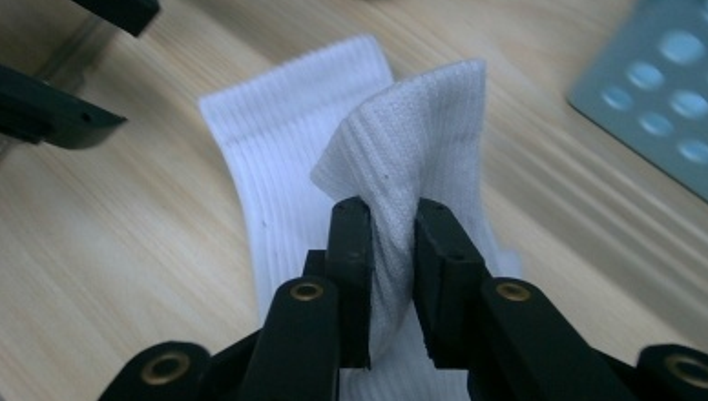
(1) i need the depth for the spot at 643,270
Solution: 5.8 inches
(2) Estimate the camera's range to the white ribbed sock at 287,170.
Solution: 6.0 inches
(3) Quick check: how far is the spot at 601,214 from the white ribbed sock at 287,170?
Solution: 4.8 inches
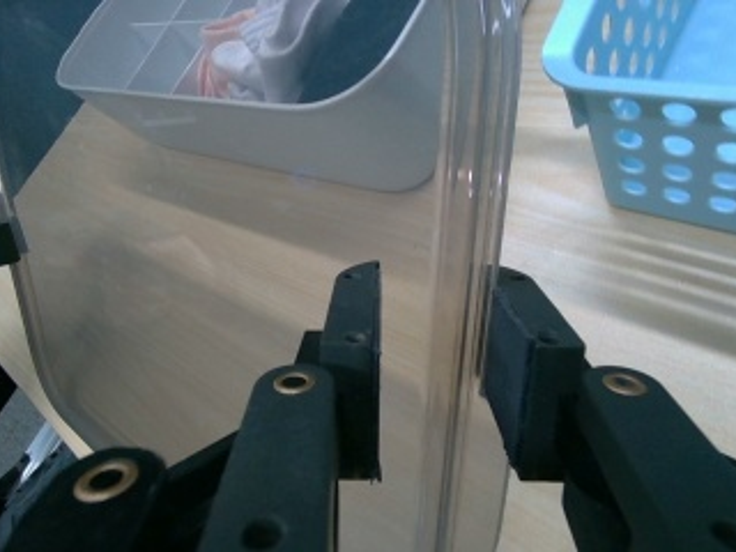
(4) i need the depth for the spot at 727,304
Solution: 6.8 inches
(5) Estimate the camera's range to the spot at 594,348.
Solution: 7.5 inches
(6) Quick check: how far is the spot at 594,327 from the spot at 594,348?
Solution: 0.3 inches
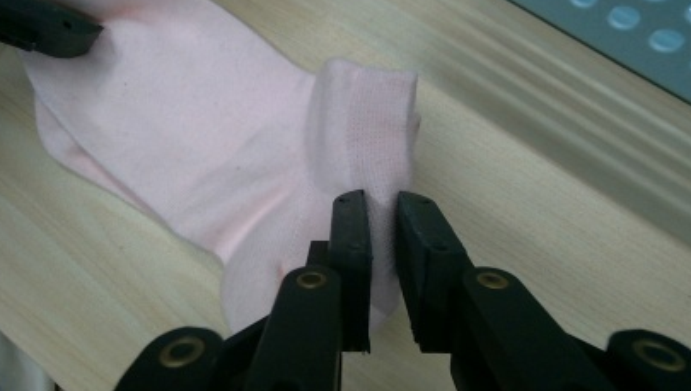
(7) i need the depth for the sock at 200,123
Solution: 5.9 inches
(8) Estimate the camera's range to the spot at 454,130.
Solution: 5.8 inches
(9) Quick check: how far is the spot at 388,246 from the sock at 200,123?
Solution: 3.7 inches
